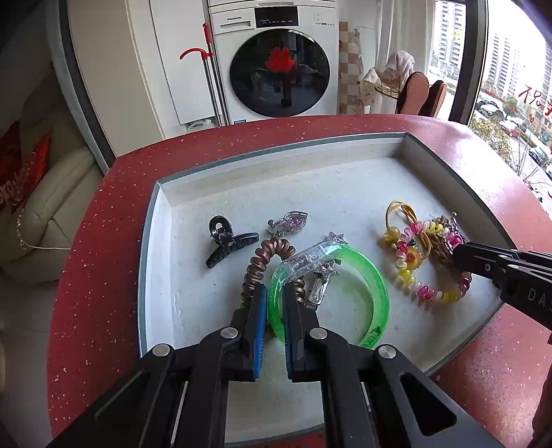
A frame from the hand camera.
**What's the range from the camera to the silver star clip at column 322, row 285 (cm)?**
approximately 13.8 cm

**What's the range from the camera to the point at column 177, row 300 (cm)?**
approximately 14.3 cm

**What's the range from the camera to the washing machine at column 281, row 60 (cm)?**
approximately 83.5 cm

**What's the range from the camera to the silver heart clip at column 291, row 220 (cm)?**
approximately 17.3 cm

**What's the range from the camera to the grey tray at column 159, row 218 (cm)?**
approximately 17.2 cm

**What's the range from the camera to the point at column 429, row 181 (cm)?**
approximately 20.5 cm

